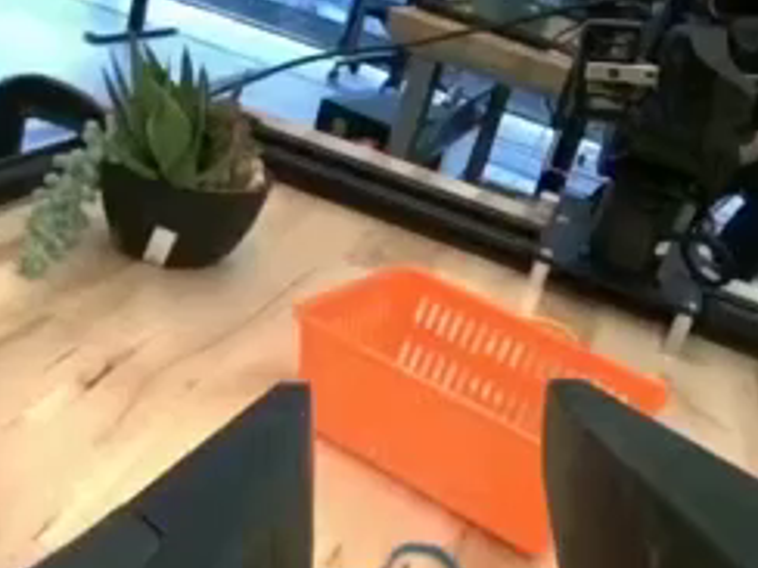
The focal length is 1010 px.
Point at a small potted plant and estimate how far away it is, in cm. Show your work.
Position in the image: (172, 169)
Opposite edges: (81, 149), (239, 241)
Apparent size = √((239 − 81)² + (241 − 149)²) = 183 px
True size ≈ 10.5 cm
Distance from the camera = focal length × true size / apparent size = 1010 × 10.5 / 183 = 58.0 cm
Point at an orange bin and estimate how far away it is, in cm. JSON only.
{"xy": [408, 417], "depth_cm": 43.2}
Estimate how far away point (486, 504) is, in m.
0.43
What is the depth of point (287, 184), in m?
0.80
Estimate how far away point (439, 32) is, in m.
2.31
